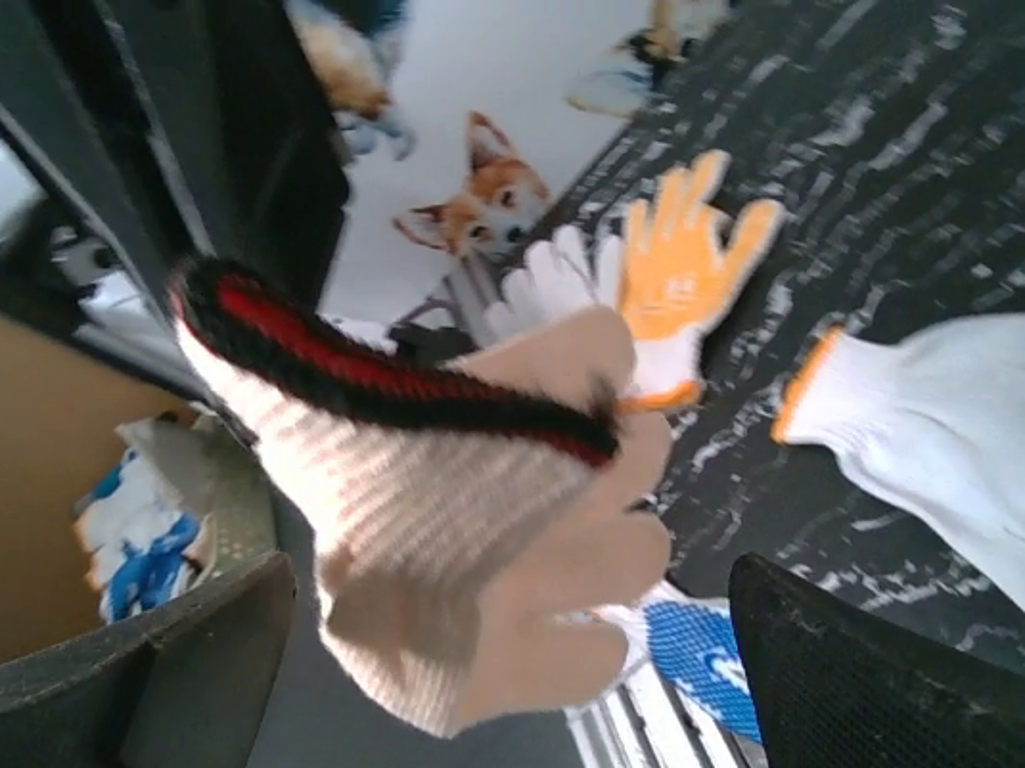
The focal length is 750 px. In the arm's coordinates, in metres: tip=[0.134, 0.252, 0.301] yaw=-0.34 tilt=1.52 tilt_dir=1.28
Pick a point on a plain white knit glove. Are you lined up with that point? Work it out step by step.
Plain white knit glove: pixel (964, 426)
Spot straight below the gripper: (511, 566)
Offset right in the image ≈ 0.061 m
Offset up in the image ≈ 0.168 m
Image right, in the arm's axes = (cos(yaw), sin(yaw)) = (cos(-0.34), sin(-0.34)) = (0.943, -0.333)
Image up, in the arm's axes = (-sin(yaw), cos(yaw)) = (0.333, 0.943)
Move = offset right · image right + offset up · image up = 0.061 · (0.943, -0.333) + 0.168 · (0.333, 0.943) = (0.113, 0.138) m
Goal = tip + move = (0.134, 0.252) + (0.113, 0.138) = (0.247, 0.390) m
Distance to move = √(0.113² + 0.138²) = 0.178 m
Lined up (within 0.02 m)? 0.178 ≥ 0.02, so no
